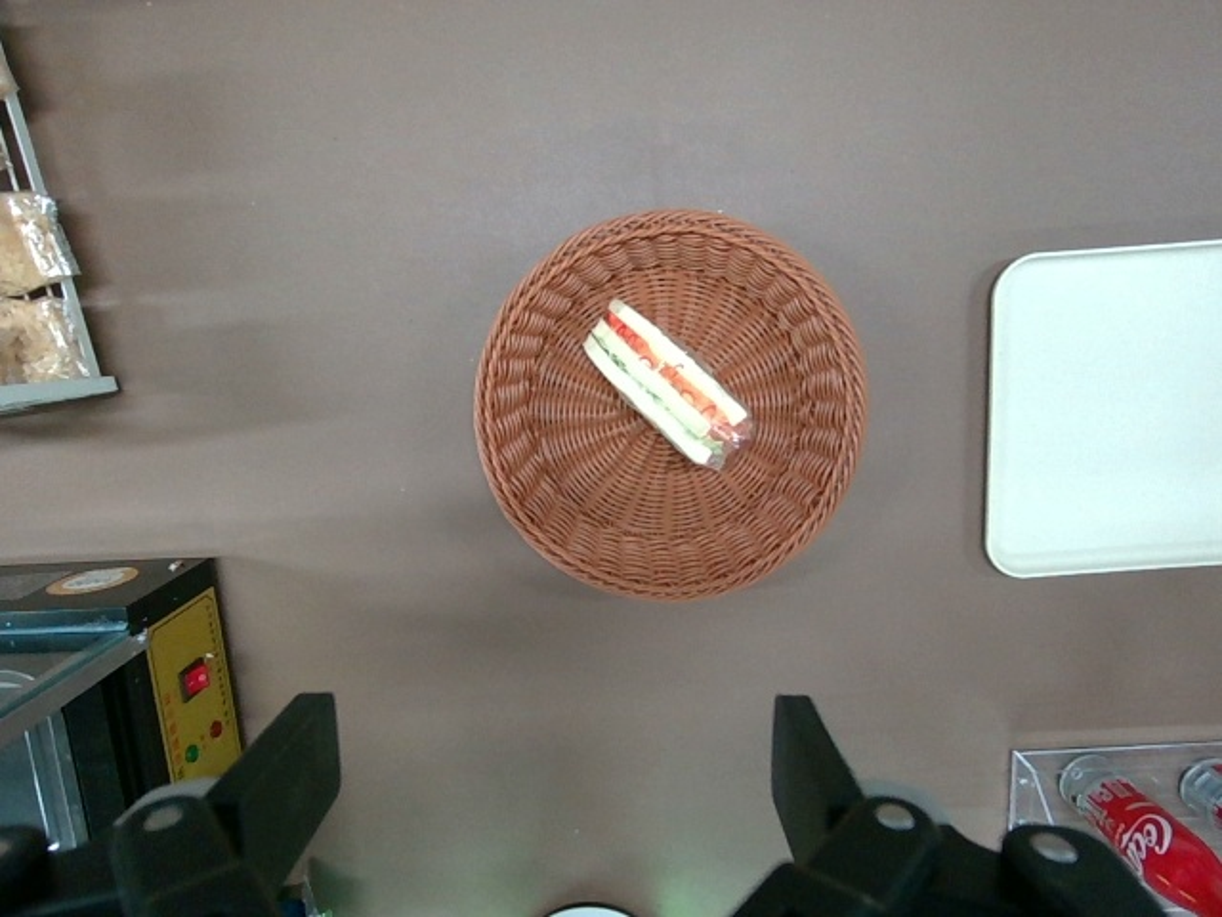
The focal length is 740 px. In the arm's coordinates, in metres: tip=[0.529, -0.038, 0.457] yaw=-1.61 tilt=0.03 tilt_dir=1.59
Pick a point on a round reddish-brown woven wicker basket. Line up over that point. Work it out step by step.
Round reddish-brown woven wicker basket: pixel (592, 486)
Spot straight below the gripper: (612, 441)
Error right in the image ~ -0.016 m
Error up in the image ~ -0.037 m
Image right, in the arm's axes = (cos(yaw), sin(yaw)) = (cos(-1.61), sin(-1.61)) = (-0.039, -0.999)
Image up, in the arm's axes = (-sin(yaw), cos(yaw)) = (0.999, -0.039)
Move = error right * image right + error up * image up = -0.016 * (-0.039, -0.999) + (-0.037) * (0.999, -0.039) = (-0.036, 0.017) m
New position = tip + move = (0.529, -0.038) + (-0.036, 0.017) = (0.493, -0.021) m
Length of the move = sqrt((-0.036)**2 + 0.017**2) = 0.040 m
Lined up before moving (within 0.02 m)? 0.040 >= 0.02, so no
